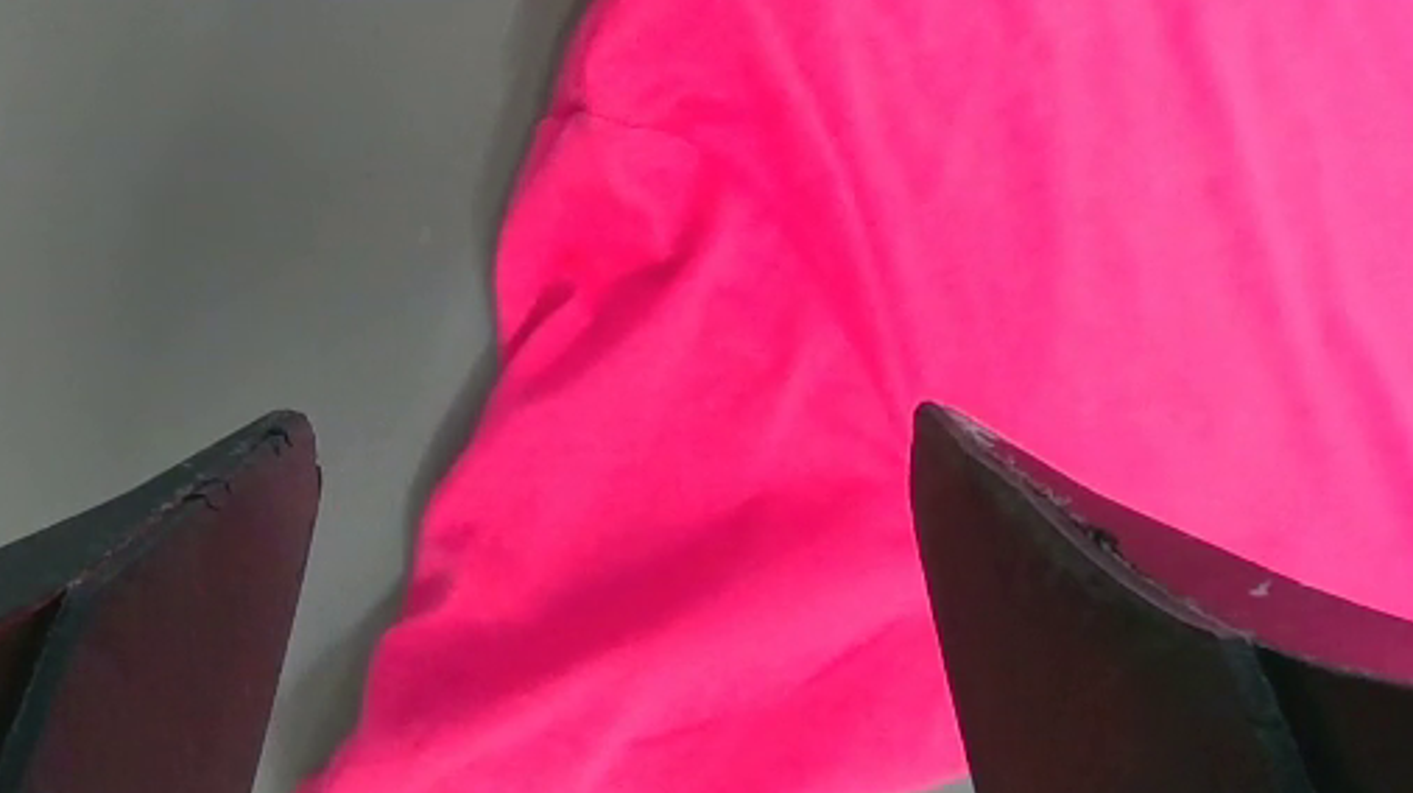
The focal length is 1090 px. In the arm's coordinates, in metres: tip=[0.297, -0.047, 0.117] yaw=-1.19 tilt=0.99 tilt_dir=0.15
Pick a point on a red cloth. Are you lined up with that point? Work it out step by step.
Red cloth: at (1017, 76)
Where the gripper would land, going straight down: (465, 413)
Error right in the picture ~ 0.143 m
Error up in the picture ~ 0.086 m
Picture right, in the arm's axes = (cos(yaw), sin(yaw)) = (cos(-1.19), sin(-1.19)) = (0.372, -0.928)
Picture up, in the arm's axes = (-sin(yaw), cos(yaw)) = (0.928, 0.372)
Move = error right * picture right + error up * picture up = 0.143 * (0.372, -0.928) + 0.086 * (0.928, 0.372) = (0.133, -0.101) m
New position = tip + move = (0.297, -0.047) + (0.133, -0.101) = (0.430, -0.148) m
Distance to move = sqrt(0.133**2 + (-0.101)**2) = 0.167 m
Lined up (within 0.02 m)? 0.167 >= 0.02, so no
